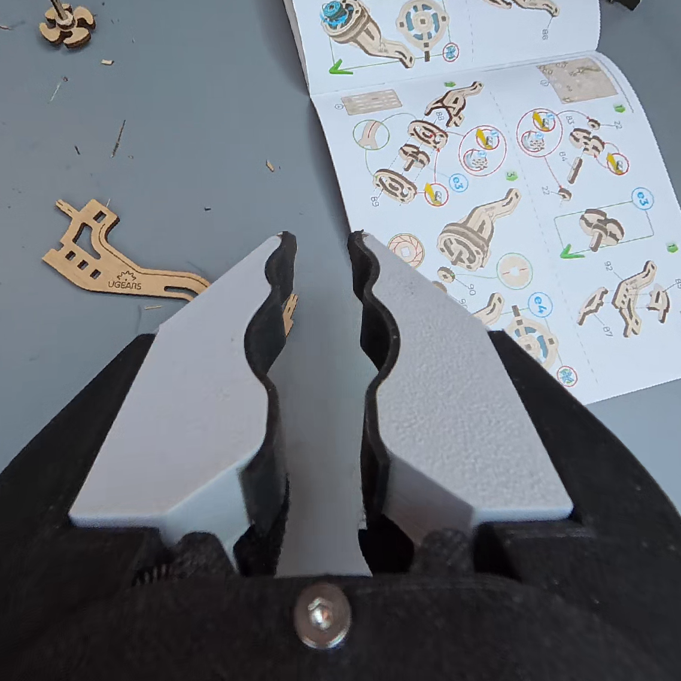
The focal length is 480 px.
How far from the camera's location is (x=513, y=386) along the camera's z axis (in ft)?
0.279

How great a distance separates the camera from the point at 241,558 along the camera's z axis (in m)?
0.162

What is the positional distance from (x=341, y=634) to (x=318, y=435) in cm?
12.0

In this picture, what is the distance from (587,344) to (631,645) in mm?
154

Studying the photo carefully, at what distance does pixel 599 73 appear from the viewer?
0.207m

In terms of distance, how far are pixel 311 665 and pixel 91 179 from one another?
7.43 inches

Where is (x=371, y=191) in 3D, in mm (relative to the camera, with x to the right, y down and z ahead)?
(12, -60, 185)

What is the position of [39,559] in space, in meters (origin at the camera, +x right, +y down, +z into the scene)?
(-0.037, 0.026, 0.062)

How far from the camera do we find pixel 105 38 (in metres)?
0.194

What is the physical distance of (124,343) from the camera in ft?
0.566

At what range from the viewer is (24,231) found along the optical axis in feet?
0.576

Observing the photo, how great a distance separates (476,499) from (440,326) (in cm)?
3.7

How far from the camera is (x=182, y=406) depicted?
8.1 cm

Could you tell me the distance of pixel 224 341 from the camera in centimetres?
9.3

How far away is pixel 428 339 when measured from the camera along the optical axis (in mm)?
94

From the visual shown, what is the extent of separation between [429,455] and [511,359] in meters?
0.028

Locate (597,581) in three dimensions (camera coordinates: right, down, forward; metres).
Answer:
(0.030, 0.027, 0.062)
